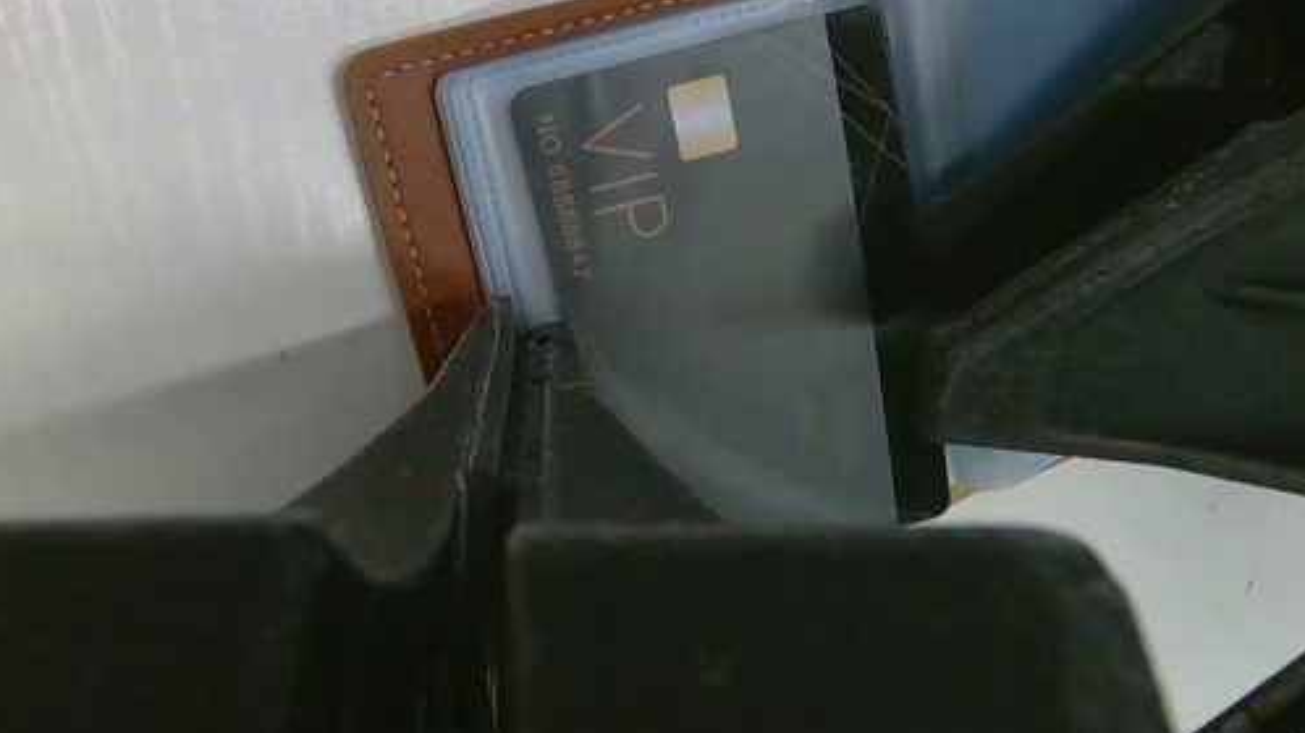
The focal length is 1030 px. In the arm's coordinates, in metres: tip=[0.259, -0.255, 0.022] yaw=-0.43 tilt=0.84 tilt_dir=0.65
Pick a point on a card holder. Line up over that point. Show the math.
Card holder: pixel (404, 192)
Going straight down, the gripper lands at: (509, 330)
Offset right in the image ≈ -0.017 m
Offset up in the image ≈ 0.023 m
Image right, in the arm's axes = (cos(yaw), sin(yaw)) = (cos(-0.43), sin(-0.43)) = (0.909, -0.417)
Image up, in the arm's axes = (-sin(yaw), cos(yaw)) = (0.417, 0.909)
Move = offset right × image right + offset up × image up = -0.017 × (0.909, -0.417) + 0.023 × (0.417, 0.909) = (-0.006, 0.028) m
New position = tip + move = (0.259, -0.255) + (-0.006, 0.028) = (0.253, -0.227) m
Length of the move = √((-0.006)² + 0.028²) = 0.029 m
Lined up before moving (within 0.02 m)? 0.029 ≥ 0.02, so no
